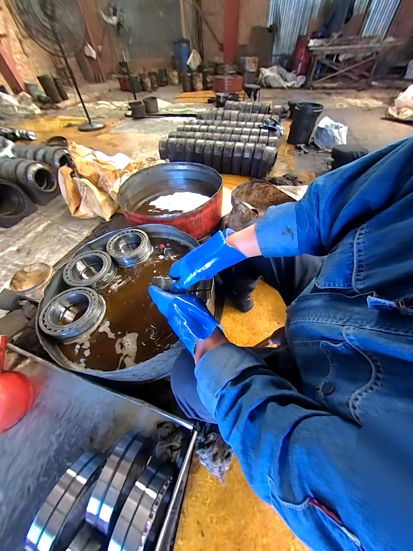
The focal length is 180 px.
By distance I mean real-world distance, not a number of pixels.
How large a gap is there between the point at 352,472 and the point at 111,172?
1643 millimetres

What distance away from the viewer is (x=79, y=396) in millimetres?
616

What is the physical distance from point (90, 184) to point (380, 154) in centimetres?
158.8

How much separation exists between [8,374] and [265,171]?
206.1 cm

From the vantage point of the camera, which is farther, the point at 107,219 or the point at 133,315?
the point at 107,219

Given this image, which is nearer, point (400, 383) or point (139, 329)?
point (400, 383)

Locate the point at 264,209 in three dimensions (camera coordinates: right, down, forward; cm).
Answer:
(31.3, -35.7, 97.0)

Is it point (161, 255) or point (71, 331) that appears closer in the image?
point (71, 331)

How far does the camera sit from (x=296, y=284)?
0.521 m

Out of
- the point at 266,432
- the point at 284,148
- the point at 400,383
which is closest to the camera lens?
the point at 400,383

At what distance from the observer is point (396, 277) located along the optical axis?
18.3 centimetres

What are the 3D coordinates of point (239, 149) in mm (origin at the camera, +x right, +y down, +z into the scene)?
(299, -1156, 1636)

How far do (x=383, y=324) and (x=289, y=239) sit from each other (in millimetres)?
194

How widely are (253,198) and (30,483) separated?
1.369 metres

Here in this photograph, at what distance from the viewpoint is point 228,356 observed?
11.56 inches

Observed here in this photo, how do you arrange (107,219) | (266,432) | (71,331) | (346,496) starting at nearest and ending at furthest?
1. (346,496)
2. (266,432)
3. (71,331)
4. (107,219)

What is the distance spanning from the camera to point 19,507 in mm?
470

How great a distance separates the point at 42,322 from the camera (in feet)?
1.728

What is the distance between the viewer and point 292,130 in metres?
1.850

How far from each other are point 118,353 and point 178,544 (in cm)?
56.7

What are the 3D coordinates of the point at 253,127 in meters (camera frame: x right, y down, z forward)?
(0.474, -1.504, 1.815)

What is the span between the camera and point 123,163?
1.414m

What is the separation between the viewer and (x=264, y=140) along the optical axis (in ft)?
5.431
